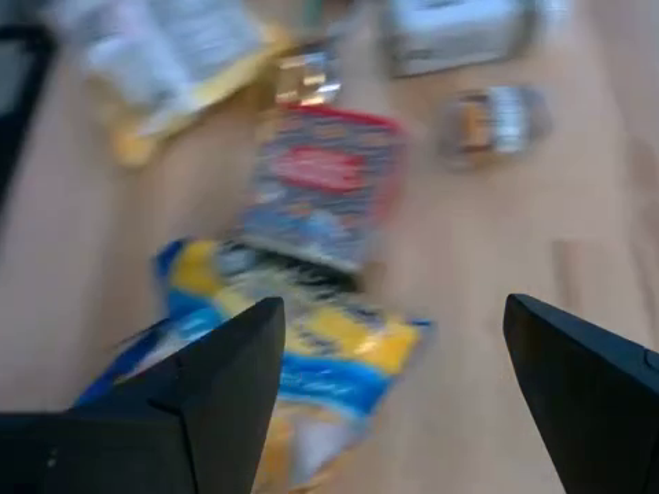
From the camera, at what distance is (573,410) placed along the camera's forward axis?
80mm

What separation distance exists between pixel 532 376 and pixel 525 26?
0.236 m

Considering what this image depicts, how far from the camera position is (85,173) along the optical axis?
28.5cm

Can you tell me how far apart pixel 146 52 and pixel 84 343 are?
0.164 metres

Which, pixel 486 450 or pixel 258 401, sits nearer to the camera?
pixel 258 401

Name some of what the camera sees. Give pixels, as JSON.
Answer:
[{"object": "snack bag", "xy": [290, 357]}]

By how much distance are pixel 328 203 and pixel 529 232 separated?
0.114 meters

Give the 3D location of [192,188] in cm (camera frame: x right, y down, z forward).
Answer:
(-8.1, -3.5, 27.3)

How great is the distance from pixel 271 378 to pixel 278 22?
28.6 cm

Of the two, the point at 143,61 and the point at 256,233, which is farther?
the point at 143,61

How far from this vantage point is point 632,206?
236mm

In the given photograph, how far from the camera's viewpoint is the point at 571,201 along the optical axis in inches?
9.50

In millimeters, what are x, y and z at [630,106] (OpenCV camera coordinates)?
(185, -86, 258)

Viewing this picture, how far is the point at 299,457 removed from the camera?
0.563 feet

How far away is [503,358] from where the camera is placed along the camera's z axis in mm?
217

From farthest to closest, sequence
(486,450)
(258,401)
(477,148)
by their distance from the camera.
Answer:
1. (477,148)
2. (486,450)
3. (258,401)

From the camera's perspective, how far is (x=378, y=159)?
214 millimetres

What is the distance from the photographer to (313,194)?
0.213m
